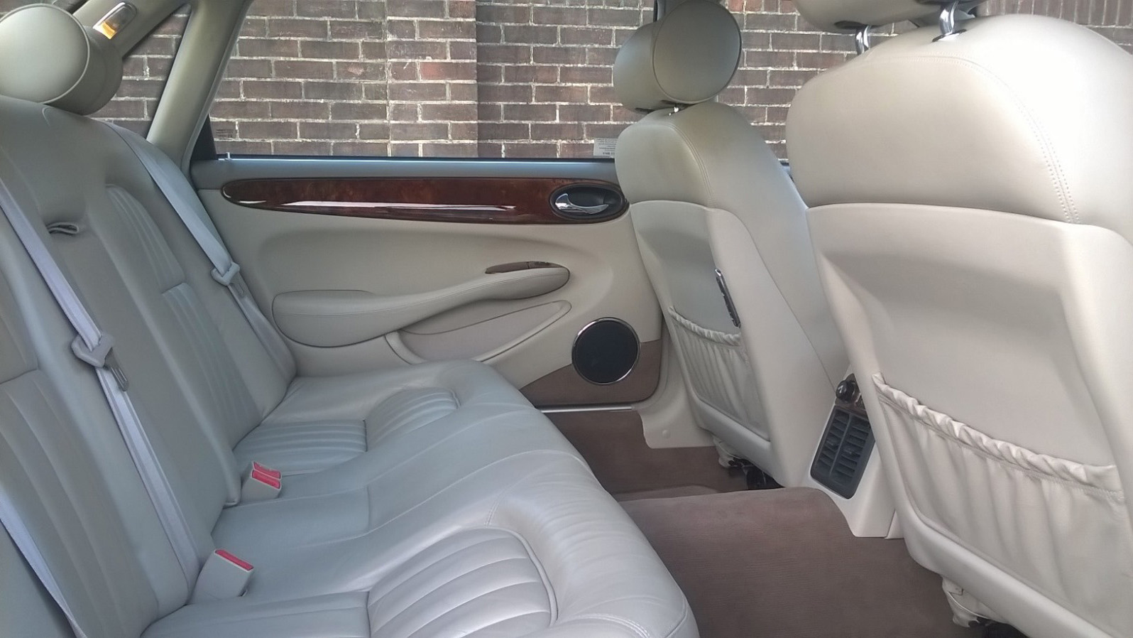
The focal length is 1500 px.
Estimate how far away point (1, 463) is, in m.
1.907
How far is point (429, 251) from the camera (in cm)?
310.8
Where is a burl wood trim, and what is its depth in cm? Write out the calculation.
Position in the image: (414, 197)
Opposite edges: (221, 190), (625, 204)
Apparent size = sqrt((625 - 221)^2 + (204 - 190)^2) = 404 px
Physical size: about 82.9 cm
Depth = focal length * physical size / apparent size = 1500 * 82.9 / 404 = 307.8 cm
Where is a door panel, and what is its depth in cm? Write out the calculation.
Position in the image: (437, 263)
Opposite edges: (213, 219), (655, 304)
Apparent size = sqrt((655 - 213)^2 + (304 - 219)^2) = 450 px
Physical size: about 92.7 cm
Depth = focal length * physical size / apparent size = 1500 * 92.7 / 450 = 309.0 cm
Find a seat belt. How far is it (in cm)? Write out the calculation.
Position in the image: (207, 243)
Opposite edges: (114, 125), (294, 374)
Apparent size = sqrt((294 - 114)^2 + (374 - 125)^2) = 307 px
Physical size: about 57.8 cm
Depth = focal length * physical size / apparent size = 1500 * 57.8 / 307 = 282.4 cm
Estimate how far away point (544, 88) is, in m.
3.102
